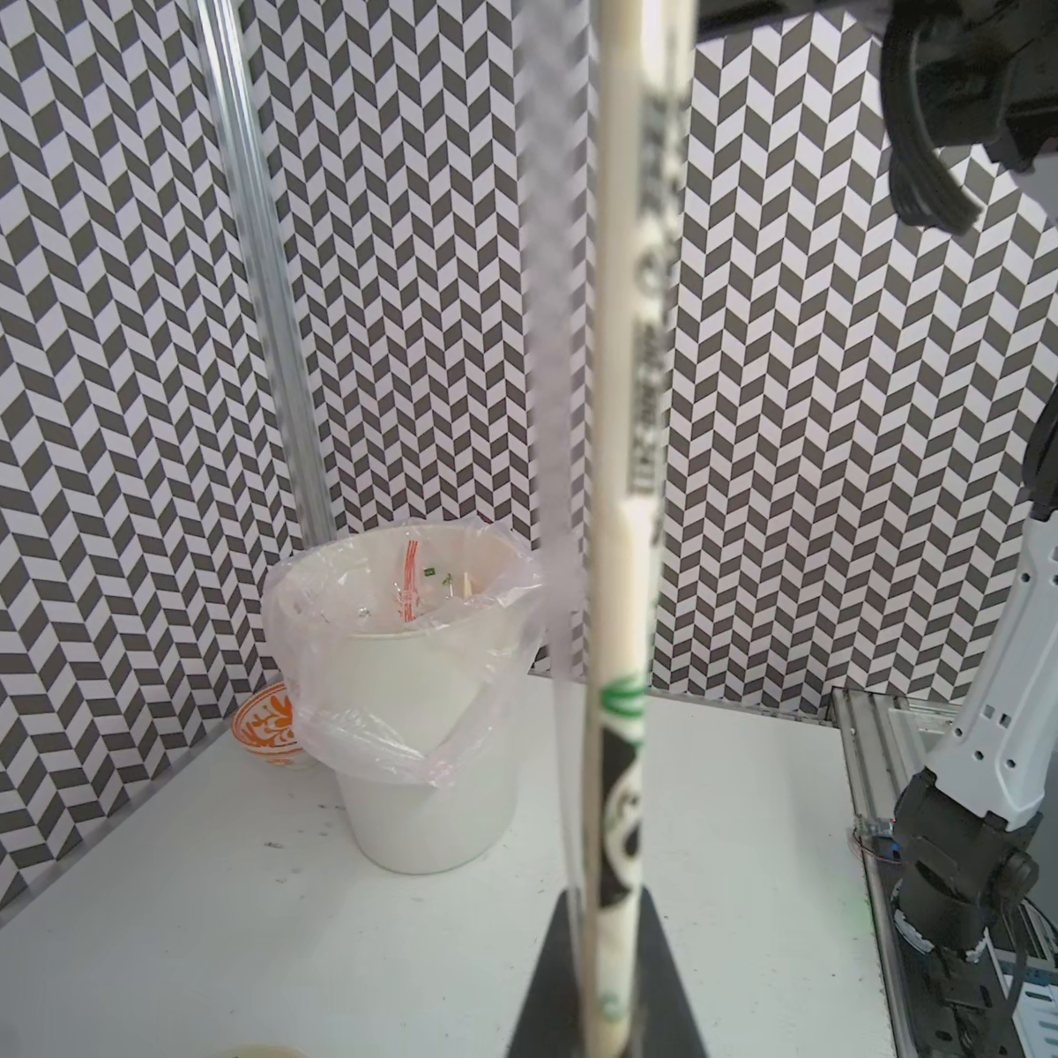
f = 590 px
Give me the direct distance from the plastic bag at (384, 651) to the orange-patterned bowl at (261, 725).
30.1 cm
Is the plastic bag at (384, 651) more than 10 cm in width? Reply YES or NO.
YES
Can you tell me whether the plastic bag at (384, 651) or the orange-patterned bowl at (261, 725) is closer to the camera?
The plastic bag
